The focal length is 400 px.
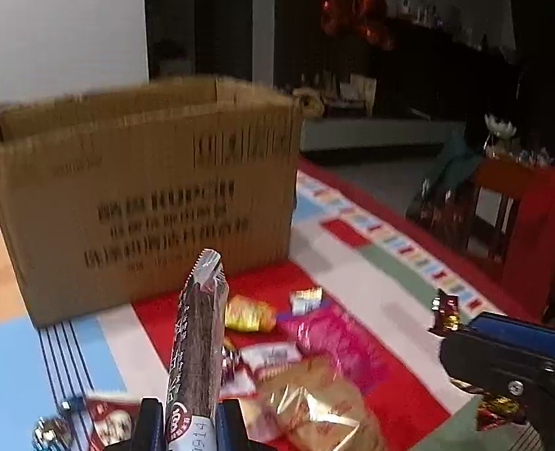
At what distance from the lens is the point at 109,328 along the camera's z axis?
0.276m

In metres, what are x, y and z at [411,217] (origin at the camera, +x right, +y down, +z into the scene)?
(0.233, -0.021, 0.675)

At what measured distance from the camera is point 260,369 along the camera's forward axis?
248mm

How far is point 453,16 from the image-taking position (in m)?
3.174

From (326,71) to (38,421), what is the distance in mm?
2837

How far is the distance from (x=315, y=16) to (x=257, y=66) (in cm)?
55.8

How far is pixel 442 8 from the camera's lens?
3067mm

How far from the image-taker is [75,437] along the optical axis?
7.49 inches

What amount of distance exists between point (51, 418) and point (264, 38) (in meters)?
2.735

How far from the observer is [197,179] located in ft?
0.919

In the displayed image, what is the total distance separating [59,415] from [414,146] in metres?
3.383

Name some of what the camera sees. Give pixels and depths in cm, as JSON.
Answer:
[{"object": "golden packet", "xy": [324, 421], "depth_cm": 18.9}, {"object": "long dark snack bar", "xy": [197, 348], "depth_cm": 12.6}, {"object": "red-and-white packet", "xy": [108, 426], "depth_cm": 18.3}, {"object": "open cardboard box", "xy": [142, 190], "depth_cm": 26.0}]

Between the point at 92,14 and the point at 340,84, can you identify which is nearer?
the point at 92,14

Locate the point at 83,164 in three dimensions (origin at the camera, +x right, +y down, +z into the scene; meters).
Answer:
(-0.117, -0.042, 0.228)

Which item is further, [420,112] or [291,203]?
[420,112]

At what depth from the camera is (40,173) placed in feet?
0.700

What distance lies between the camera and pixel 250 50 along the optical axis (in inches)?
107.77

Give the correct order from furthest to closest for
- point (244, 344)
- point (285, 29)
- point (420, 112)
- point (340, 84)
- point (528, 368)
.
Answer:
point (420, 112)
point (340, 84)
point (285, 29)
point (244, 344)
point (528, 368)
